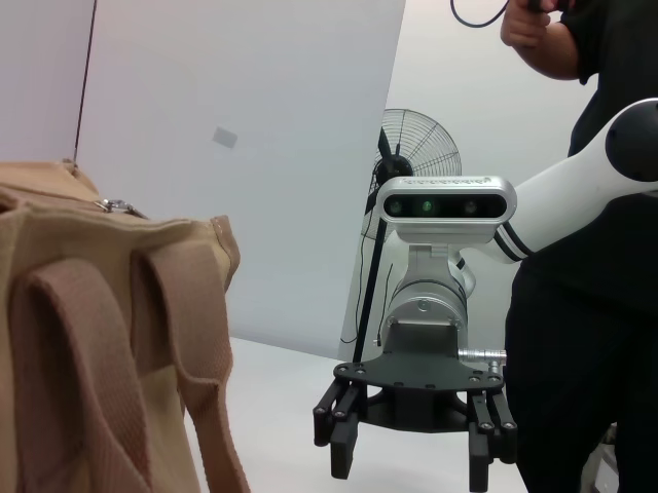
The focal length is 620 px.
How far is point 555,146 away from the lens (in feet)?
6.788

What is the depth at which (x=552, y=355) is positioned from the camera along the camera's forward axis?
36.34 inches

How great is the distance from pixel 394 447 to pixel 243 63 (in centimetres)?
51.4

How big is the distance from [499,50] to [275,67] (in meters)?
1.430

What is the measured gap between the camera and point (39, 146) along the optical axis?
783mm

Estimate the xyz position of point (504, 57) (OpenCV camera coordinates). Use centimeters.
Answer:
(58.6, -62.1, 203.4)

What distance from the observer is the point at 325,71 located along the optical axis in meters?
0.809

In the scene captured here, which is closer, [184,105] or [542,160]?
[184,105]

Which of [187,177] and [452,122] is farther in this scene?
[452,122]

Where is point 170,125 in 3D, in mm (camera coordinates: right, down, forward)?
(-203, -166, 841)

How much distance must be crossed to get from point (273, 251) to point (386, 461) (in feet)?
1.232

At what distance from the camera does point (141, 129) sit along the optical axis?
84.7cm

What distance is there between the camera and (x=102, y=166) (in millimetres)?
861

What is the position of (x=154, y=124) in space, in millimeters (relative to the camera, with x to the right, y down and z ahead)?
(-224, -167, 844)

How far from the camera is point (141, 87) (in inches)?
32.94

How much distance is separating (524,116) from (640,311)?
4.453 feet

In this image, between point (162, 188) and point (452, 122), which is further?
point (452, 122)

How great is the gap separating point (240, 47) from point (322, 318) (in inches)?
14.87

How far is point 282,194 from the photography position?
843 millimetres

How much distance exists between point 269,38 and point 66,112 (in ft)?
0.928

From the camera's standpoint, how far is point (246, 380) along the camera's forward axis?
696 millimetres
